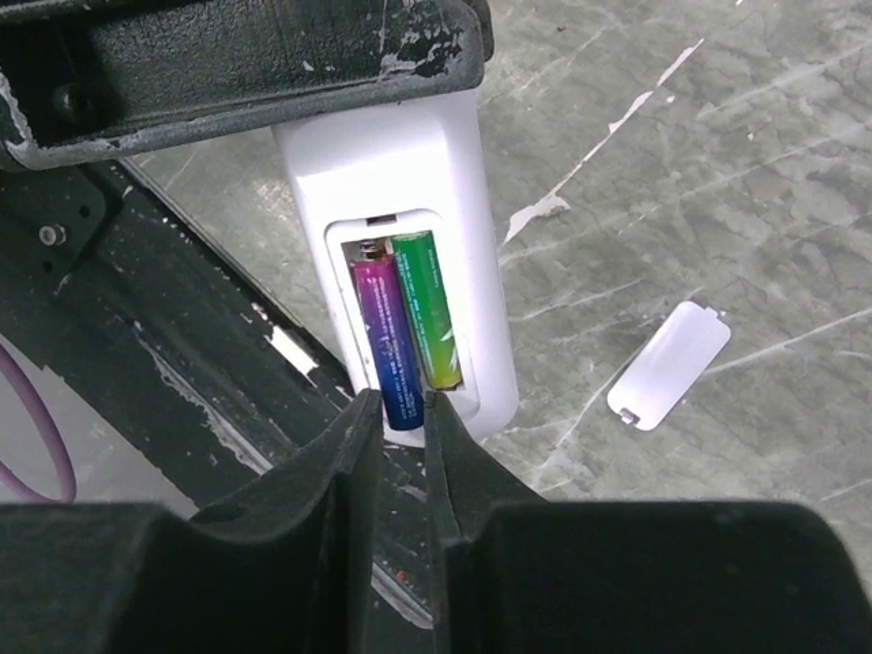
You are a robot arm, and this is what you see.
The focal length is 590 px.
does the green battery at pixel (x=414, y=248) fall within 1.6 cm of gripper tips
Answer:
Nope
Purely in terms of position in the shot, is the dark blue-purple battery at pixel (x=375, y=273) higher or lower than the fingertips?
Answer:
The dark blue-purple battery at pixel (x=375, y=273) is higher in the shot.
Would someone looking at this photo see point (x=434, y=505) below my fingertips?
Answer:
Yep.
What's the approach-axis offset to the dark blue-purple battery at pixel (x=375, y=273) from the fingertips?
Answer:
That'd be 1.4 cm.
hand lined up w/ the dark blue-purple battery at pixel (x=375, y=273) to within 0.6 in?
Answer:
Nope
